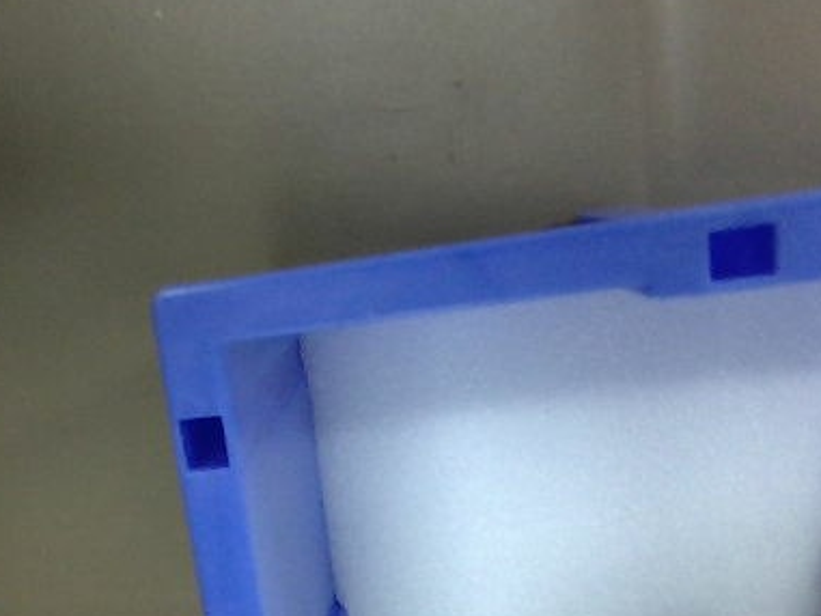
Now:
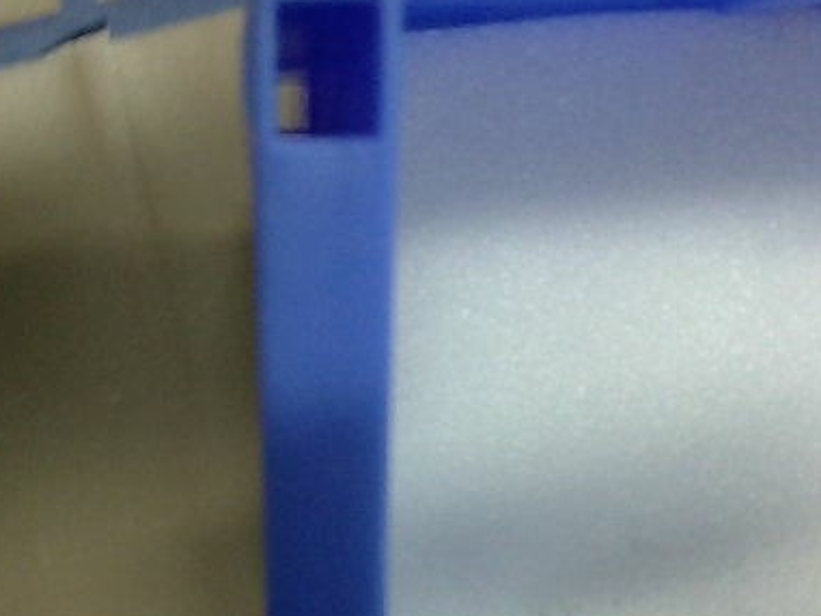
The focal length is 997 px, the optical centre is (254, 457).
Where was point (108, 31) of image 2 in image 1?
out of view
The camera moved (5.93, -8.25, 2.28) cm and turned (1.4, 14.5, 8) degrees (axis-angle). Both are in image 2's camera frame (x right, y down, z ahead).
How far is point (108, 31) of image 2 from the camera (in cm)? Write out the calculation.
In image 1: out of view, so can't triangulate
Depth by eye ~ 26.9 cm
